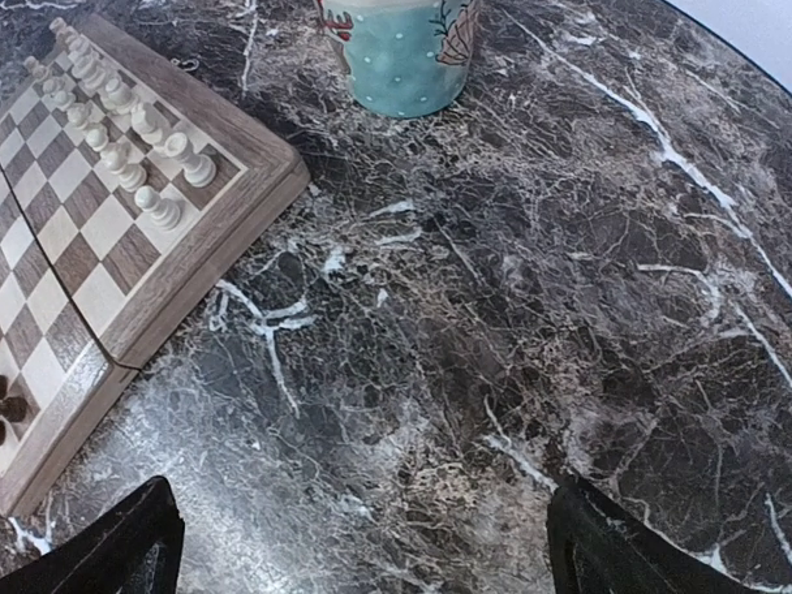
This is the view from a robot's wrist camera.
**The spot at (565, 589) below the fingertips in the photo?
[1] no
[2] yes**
[2] yes

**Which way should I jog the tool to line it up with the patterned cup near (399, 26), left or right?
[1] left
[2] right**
[2] right

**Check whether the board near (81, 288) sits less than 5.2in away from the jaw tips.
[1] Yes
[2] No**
[2] No

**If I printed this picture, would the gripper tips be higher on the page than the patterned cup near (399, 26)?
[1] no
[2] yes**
[1] no

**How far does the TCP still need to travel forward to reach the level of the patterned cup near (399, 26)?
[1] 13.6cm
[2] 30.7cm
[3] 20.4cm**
[1] 13.6cm

